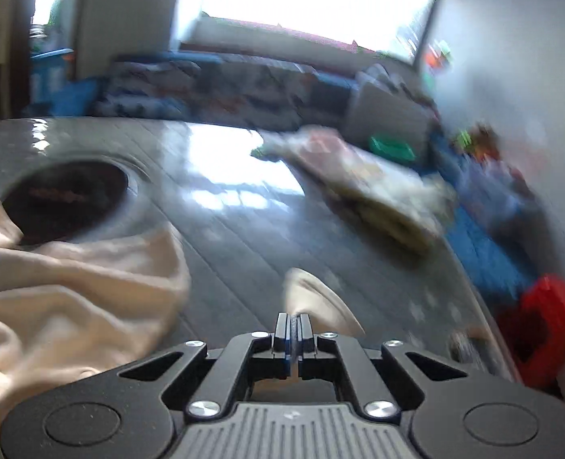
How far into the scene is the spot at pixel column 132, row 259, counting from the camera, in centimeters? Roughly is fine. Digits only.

26

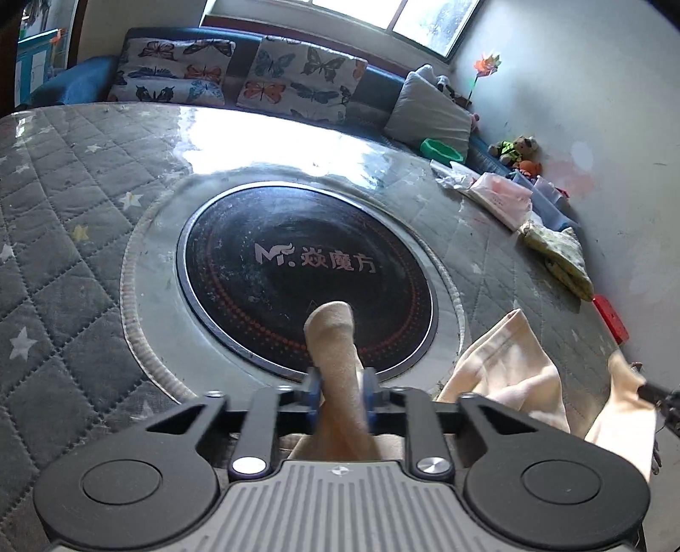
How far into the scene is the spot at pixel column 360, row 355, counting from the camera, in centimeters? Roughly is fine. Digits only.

22

